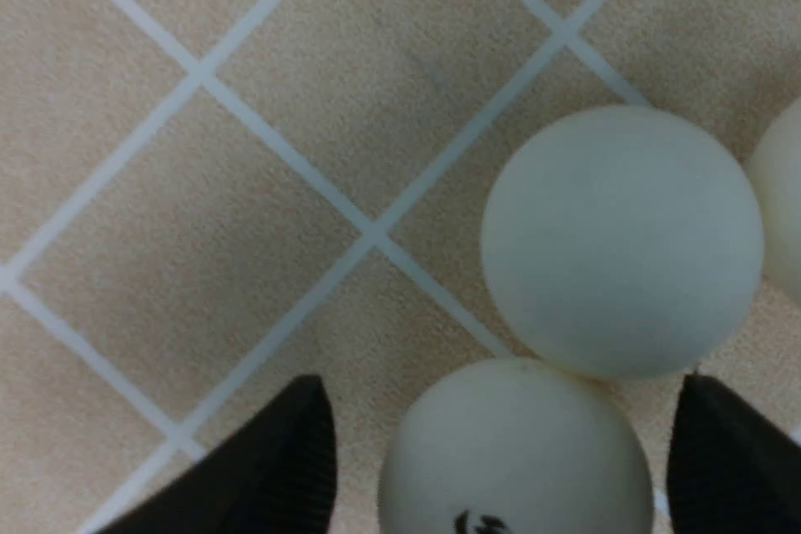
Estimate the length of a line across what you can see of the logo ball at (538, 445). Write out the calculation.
Physical size ≈ 3.4 cm
Edges: (389, 445), (641, 445)
Size in the image = 641 − 389 = 252 px
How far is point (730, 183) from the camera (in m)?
0.098
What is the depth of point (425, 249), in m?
0.127
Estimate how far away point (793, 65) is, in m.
0.129
